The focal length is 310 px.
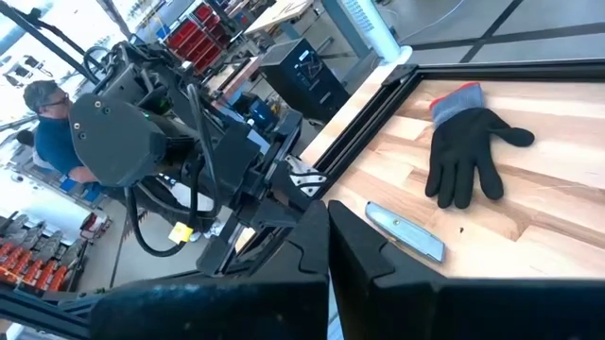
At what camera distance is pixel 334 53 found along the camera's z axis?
336.6cm

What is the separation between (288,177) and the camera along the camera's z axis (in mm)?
306

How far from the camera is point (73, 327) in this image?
1.495ft

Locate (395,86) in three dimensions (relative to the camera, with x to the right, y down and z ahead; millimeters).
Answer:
(200, -174, 638)

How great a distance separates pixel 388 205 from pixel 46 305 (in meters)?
0.522

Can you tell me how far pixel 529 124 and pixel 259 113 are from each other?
1.964m

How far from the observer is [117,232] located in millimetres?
4121

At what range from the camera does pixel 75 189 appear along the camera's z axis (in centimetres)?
383.2

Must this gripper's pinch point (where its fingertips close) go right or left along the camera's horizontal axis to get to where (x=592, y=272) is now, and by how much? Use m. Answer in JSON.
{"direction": "right", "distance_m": 0.246}

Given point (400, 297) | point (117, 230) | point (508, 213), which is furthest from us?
point (117, 230)

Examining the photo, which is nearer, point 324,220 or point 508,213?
point 324,220

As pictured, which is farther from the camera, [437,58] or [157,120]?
[437,58]

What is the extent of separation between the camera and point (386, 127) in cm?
59.8

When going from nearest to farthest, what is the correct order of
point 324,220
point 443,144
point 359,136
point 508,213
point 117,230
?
1. point 324,220
2. point 508,213
3. point 443,144
4. point 359,136
5. point 117,230

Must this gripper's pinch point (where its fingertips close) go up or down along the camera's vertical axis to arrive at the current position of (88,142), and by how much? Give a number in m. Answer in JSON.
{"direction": "up", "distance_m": 0.040}

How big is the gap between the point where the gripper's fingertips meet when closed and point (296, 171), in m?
0.541

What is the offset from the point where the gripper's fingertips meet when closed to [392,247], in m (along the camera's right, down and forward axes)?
(0.012, 0.000, -0.036)

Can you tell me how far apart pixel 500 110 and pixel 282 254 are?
48.6 cm

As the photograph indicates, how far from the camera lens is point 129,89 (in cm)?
31.1

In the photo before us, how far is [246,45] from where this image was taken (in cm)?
363.8

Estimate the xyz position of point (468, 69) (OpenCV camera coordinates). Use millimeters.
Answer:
(288, -171, 518)

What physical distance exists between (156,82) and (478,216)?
0.393 meters

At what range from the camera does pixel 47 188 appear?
12.284 feet

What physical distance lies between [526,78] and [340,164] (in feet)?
1.047

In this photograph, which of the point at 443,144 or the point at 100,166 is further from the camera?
the point at 443,144

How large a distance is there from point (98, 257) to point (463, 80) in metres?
4.742

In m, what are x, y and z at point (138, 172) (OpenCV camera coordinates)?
(-0.126, 0.002, 0.237)
